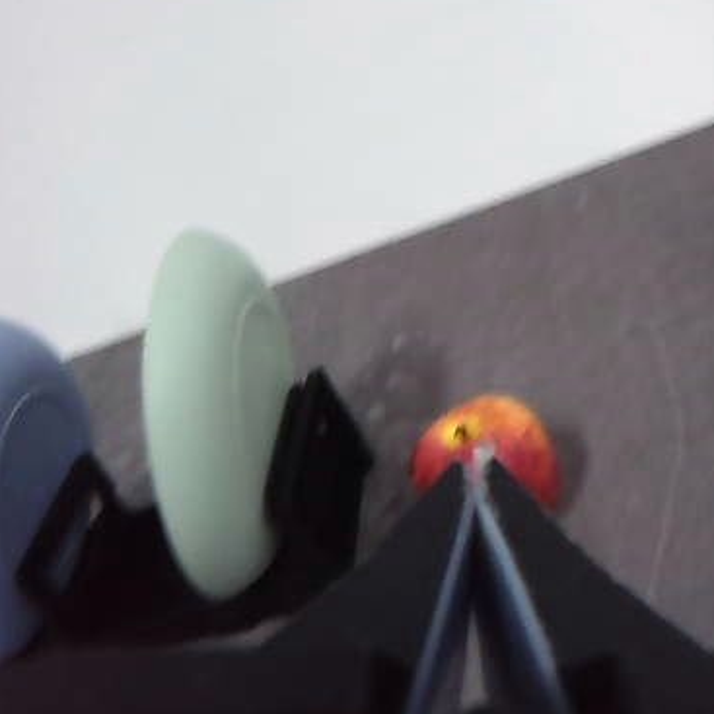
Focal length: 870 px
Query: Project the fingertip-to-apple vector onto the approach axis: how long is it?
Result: approx. 11.1 inches
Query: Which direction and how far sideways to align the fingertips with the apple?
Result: right: 0.4 inches
